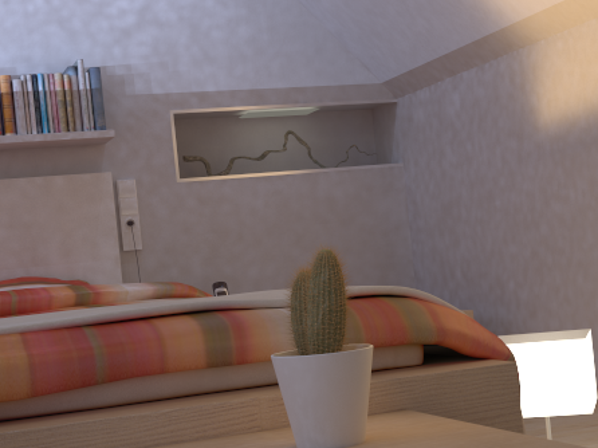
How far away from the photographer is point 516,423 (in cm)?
199

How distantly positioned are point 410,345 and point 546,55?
7.32ft

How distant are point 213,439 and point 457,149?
310 centimetres

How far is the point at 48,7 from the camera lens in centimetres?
481

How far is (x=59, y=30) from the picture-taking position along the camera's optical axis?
4818 millimetres

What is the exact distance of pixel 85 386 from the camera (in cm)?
186

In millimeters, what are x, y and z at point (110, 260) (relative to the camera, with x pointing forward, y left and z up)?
(4720, 746, -147)

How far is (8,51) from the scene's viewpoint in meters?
4.75

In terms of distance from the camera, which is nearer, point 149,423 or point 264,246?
point 149,423

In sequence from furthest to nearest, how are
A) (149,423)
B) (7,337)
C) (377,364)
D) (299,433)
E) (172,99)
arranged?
(172,99) > (377,364) > (7,337) > (149,423) > (299,433)

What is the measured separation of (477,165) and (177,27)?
1.38 meters

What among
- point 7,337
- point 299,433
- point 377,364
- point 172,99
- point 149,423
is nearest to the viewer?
point 299,433

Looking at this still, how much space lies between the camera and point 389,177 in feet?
17.2

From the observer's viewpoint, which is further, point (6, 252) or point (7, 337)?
point (6, 252)

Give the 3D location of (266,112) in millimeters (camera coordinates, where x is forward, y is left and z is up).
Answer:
(5160, 141, 481)

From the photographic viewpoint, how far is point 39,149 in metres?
4.76

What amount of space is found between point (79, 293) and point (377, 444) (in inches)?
87.4

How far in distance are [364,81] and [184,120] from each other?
81 centimetres

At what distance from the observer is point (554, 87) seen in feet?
13.3

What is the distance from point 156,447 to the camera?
1787mm

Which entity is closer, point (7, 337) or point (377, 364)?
point (7, 337)

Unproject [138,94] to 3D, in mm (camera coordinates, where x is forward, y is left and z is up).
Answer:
(4905, 655, 528)

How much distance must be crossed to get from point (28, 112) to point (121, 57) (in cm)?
51
